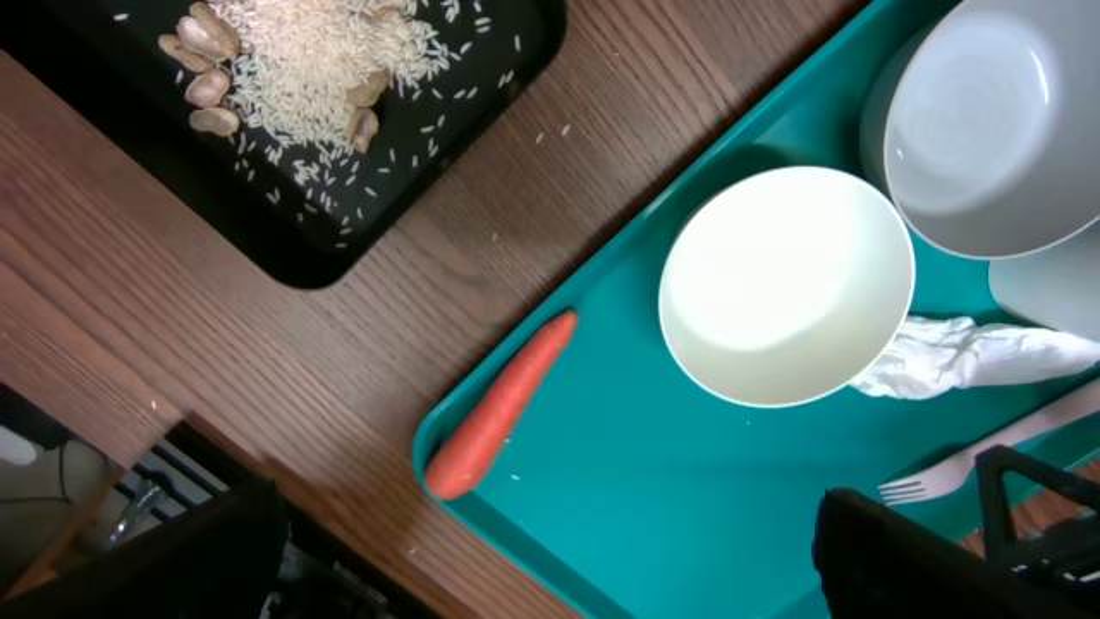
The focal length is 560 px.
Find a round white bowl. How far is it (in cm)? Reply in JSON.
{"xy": [983, 148], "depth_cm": 27.9}
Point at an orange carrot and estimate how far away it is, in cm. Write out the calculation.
Pixel: (464, 458)
Edges: (435, 495), (576, 318)
Size in pixels = √((576 − 435)² + (495 − 318)²) = 226 px
Real size ≈ 13.2 cm
Distance = focal length × real size ÷ size in pixels = 560 × 13.2 ÷ 226 = 32.7 cm
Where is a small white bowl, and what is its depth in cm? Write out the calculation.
Pixel: (788, 275)
Edges: (786, 169), (786, 404)
Size in pixels = 404 − 169 = 235 px
Real size ≈ 11.7 cm
Distance = focal length × real size ÷ size in pixels = 560 × 11.7 ÷ 235 = 27.9 cm
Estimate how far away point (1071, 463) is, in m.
0.335
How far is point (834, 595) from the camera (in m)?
0.090
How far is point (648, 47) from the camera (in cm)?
26.9
